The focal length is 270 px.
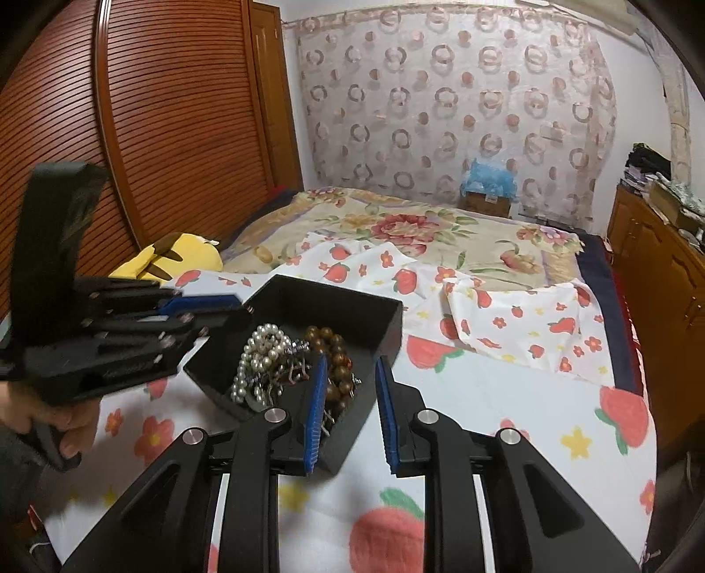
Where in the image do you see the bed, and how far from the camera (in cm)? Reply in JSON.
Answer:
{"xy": [507, 396], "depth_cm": 18.5}

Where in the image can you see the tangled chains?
(287,374)

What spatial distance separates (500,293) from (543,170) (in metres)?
1.38

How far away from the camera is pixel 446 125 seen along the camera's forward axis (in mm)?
1485

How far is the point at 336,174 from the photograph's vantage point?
2090 millimetres

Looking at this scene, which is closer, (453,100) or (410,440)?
(410,440)

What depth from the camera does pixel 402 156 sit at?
5.766ft

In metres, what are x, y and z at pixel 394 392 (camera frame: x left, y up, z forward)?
(-0.015, -0.034, 0.092)

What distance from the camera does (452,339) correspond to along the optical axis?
1.837 ft

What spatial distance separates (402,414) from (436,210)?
121.0cm

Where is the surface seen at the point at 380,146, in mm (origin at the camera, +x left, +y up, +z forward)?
(-213, 1113, 1775)

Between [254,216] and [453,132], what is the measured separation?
140.0 centimetres

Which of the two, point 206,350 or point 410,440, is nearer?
point 410,440

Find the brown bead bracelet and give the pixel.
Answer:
(337, 357)

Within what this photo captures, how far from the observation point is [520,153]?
1.36 m

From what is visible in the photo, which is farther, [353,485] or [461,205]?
[461,205]

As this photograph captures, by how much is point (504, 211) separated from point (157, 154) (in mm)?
1794

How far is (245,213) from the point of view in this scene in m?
1.12

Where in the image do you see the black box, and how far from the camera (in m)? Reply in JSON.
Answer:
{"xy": [379, 321], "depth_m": 0.220}

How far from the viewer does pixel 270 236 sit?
3.205ft

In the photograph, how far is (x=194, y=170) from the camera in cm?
81.7
